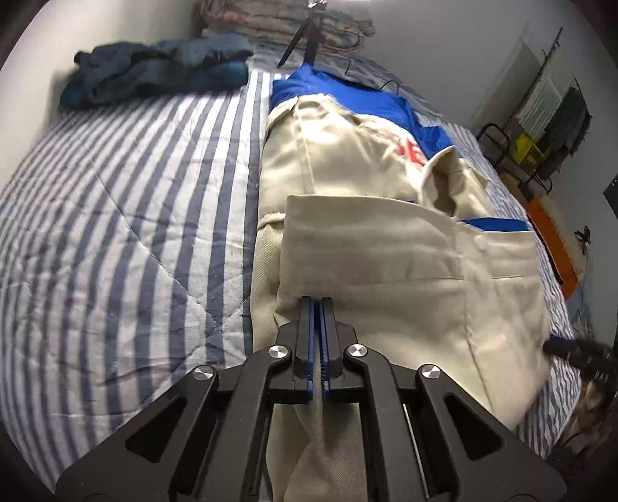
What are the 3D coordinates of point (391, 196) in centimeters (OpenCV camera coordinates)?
(7.0, -4.3, 19.5)

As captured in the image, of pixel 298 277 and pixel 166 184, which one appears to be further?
pixel 166 184

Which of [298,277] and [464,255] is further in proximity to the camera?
[464,255]

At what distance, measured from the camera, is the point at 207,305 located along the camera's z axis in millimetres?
125

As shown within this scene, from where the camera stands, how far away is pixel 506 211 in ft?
1.175

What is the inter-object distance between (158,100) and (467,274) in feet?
1.271

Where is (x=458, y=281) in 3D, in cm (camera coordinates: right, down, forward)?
(9.6, 2.3, 13.2)

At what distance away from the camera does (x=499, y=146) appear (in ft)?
4.781

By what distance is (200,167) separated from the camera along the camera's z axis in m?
0.184

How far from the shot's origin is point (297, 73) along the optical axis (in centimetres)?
29.6

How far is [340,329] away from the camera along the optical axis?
0.093m

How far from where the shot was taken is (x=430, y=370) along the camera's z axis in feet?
0.210

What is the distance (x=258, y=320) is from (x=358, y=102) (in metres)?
0.364

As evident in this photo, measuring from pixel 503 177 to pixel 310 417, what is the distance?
226.4 centimetres

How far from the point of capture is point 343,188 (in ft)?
0.555

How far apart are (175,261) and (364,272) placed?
11.2 cm

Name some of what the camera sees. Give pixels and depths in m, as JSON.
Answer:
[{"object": "striped bedspread", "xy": [128, 216], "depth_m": 0.136}, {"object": "dark garment", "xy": [155, 73], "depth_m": 0.188}]

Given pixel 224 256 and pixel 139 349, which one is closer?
pixel 139 349
